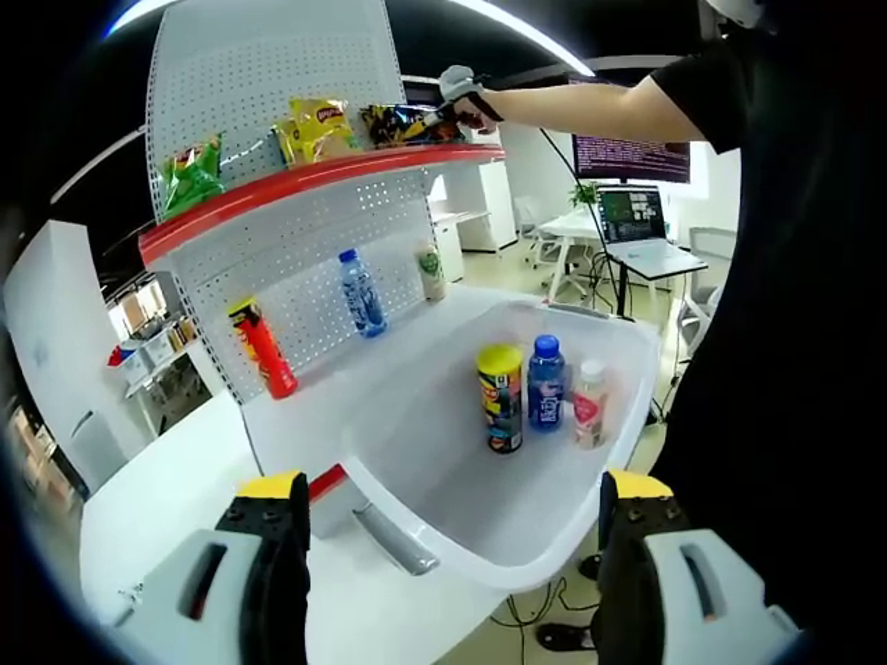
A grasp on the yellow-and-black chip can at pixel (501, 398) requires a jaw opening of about 6.4 cm.
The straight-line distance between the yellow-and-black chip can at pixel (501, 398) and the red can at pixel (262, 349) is 43.8 cm.
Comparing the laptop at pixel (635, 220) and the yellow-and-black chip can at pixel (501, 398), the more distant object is the laptop.
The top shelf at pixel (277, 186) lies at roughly 28.2 cm from the camera.
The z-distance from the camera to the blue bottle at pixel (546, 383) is 45.9 cm.
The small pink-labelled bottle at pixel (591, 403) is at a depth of 42.2 cm.
